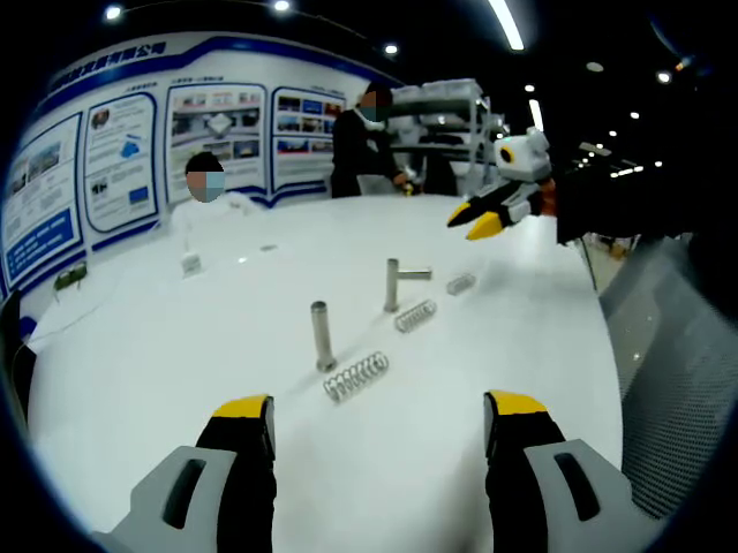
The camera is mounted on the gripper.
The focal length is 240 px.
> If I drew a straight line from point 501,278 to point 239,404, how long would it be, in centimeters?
Roughly 38.2 centimeters
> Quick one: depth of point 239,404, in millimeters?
Roughly 87 millimeters
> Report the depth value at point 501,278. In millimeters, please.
Roughly 356 millimeters
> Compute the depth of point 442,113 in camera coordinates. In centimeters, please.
Roughly 230.1 centimeters
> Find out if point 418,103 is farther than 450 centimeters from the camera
No
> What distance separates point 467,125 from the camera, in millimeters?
Roughly 3039 millimeters
